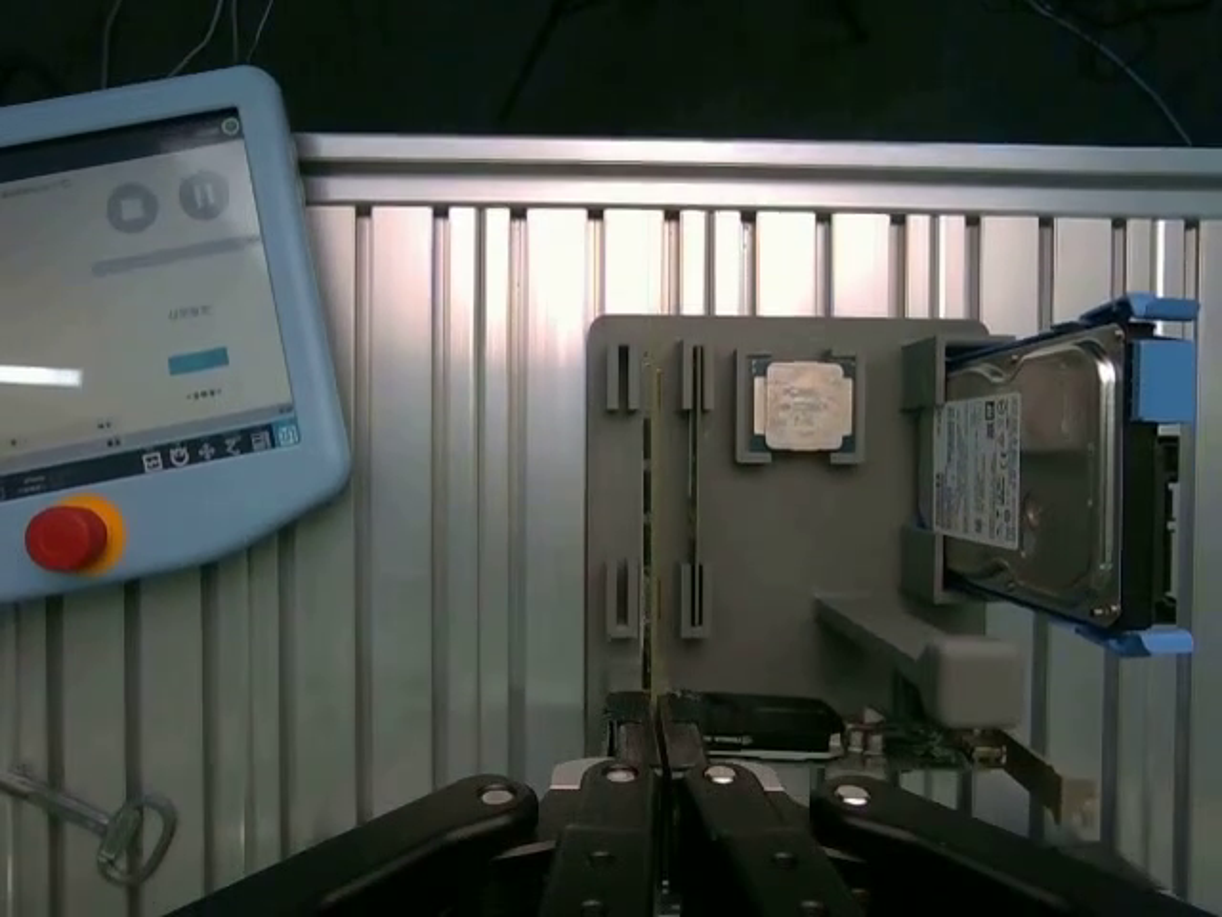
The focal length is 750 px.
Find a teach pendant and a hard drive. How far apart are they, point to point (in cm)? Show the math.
Teach pendant: pixel (134, 325), depth ~ 35.3 cm
Hard drive: pixel (1032, 480), depth ~ 28.2 cm
Offset in the image plane ~ 39.1 cm
Depth offset = 35.3 - 28.2 = 7.1 cm
Distance = sqrt(offset in the image plane**2 + depth offset**2) = sqrt(39.1**2 + 7.1**2) = 39.7 cm
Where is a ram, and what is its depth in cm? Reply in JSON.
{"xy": [653, 537], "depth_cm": 37.8}
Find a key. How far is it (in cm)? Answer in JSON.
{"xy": [96, 828], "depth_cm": 38.0}
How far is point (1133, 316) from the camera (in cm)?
23.7
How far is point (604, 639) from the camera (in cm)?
38.5
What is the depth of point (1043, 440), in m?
0.274
